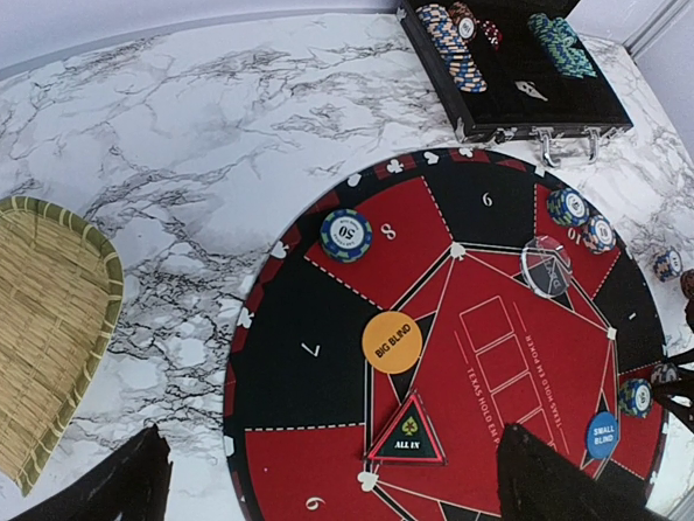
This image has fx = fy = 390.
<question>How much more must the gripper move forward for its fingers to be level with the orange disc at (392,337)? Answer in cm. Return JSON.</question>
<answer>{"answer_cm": 18.1}</answer>
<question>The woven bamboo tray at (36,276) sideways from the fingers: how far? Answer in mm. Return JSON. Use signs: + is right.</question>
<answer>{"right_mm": -239}</answer>
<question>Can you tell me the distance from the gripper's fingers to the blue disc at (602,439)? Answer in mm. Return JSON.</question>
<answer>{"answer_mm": 359}</answer>
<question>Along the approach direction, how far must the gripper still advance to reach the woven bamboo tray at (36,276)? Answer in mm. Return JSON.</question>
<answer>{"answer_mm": 165}</answer>
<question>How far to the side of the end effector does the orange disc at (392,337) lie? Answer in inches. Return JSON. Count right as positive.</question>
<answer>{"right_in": 1.9}</answer>
